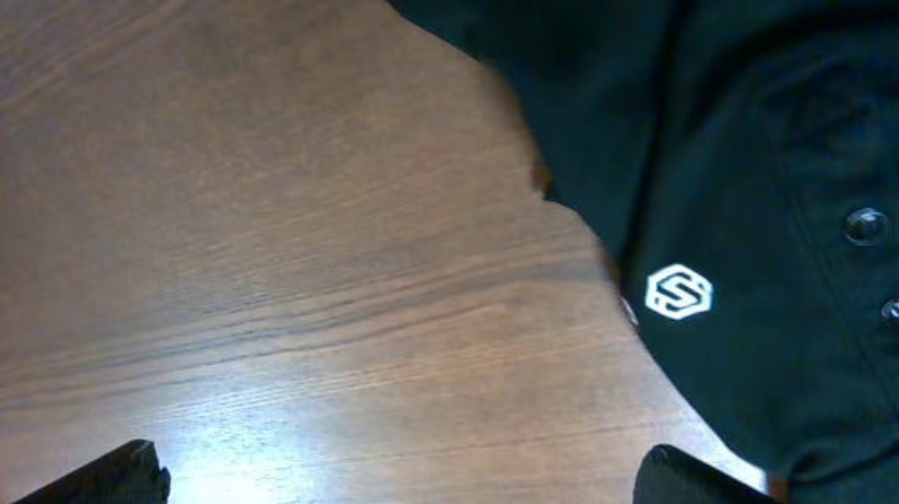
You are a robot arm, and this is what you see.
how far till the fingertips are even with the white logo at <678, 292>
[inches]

4.1

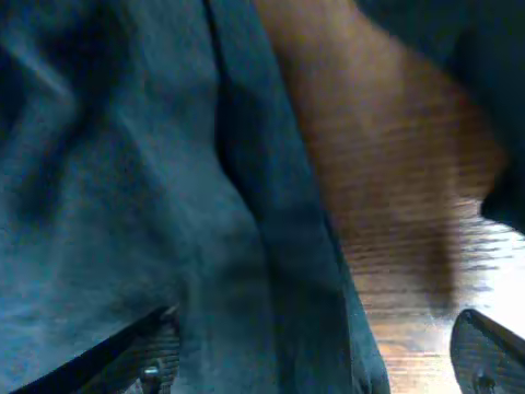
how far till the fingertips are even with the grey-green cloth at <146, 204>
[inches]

1.2

